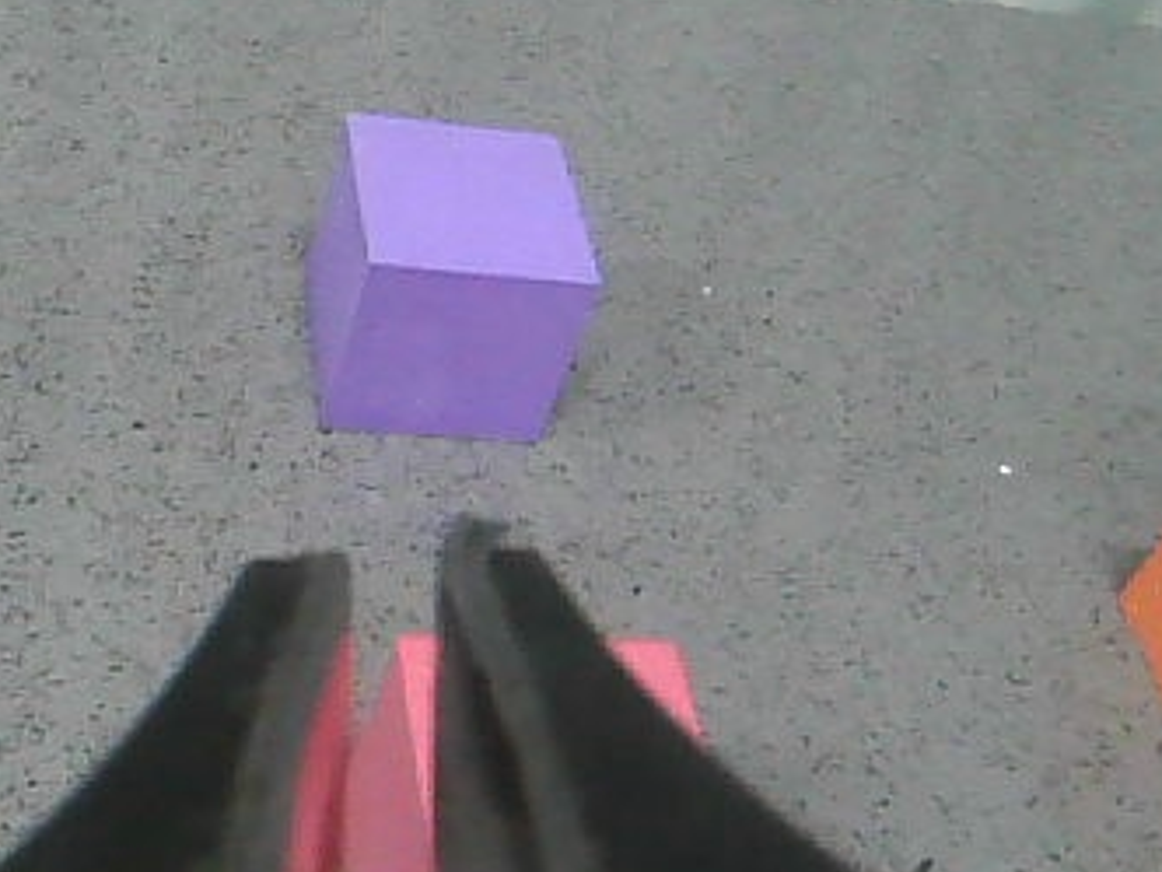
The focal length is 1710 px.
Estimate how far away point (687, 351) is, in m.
0.509
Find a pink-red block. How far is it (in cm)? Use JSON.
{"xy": [393, 772], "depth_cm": 33.1}
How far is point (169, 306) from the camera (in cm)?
47.5
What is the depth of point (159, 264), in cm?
48.8
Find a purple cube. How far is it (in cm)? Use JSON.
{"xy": [453, 271], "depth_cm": 42.0}
